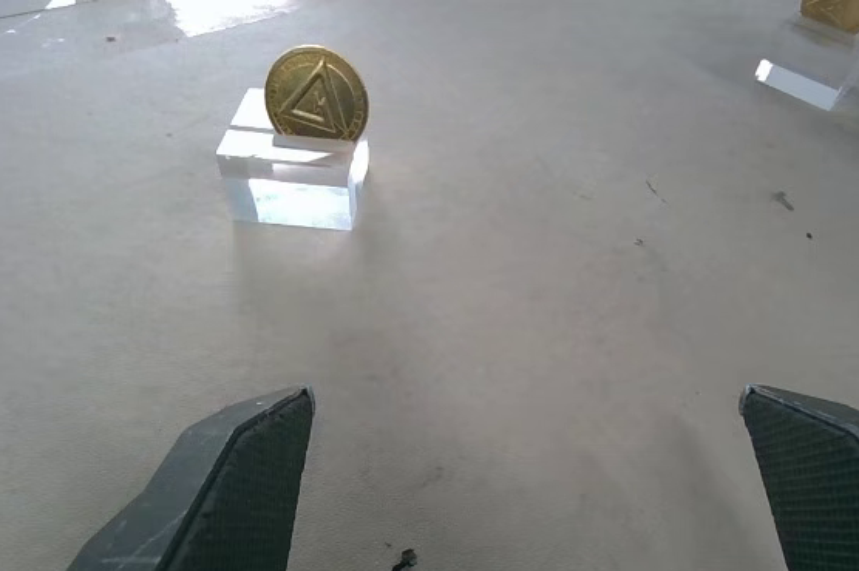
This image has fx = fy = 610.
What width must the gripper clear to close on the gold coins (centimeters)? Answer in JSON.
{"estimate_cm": 2.5}

